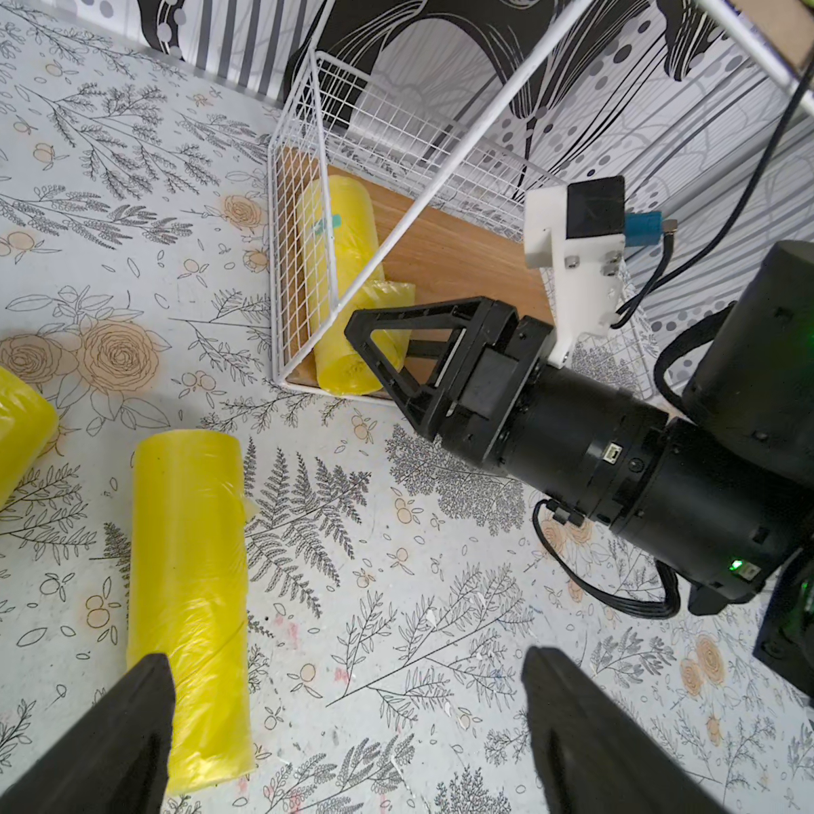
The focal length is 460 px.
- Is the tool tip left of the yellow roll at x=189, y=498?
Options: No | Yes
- No
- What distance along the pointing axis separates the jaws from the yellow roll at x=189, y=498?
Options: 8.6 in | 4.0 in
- 4.0 in
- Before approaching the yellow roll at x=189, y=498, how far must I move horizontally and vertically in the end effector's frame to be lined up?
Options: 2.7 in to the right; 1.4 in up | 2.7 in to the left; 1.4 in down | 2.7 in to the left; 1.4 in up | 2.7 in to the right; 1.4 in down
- 2.7 in to the left; 1.4 in down
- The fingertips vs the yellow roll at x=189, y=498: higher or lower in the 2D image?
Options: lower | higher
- lower
